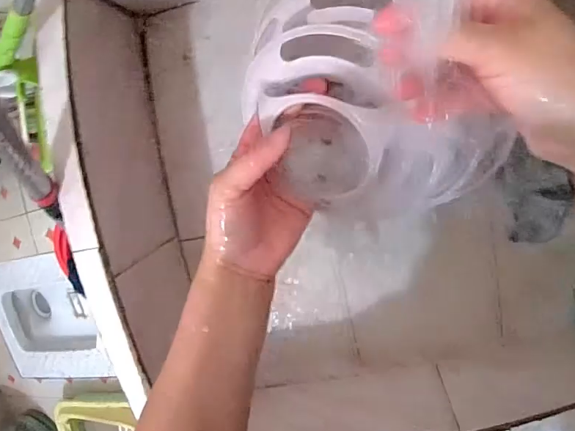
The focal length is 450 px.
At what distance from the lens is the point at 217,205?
0.294 meters

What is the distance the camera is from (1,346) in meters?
1.286

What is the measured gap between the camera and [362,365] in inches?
22.78

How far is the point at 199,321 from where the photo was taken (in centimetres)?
30.0

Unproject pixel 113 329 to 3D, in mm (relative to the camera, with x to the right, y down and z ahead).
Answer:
(-179, 114, 423)

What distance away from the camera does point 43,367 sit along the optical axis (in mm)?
1259

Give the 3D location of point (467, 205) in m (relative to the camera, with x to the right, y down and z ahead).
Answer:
(0.217, -0.011, 0.515)

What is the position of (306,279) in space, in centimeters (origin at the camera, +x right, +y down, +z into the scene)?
(2.3, 8.0, 56.8)

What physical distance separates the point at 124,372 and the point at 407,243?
363 mm

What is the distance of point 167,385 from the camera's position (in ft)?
0.950

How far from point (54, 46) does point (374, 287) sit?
46.1 centimetres

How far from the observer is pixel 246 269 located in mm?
304

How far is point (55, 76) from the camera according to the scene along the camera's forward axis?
38.2 cm

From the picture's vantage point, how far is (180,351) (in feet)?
0.979
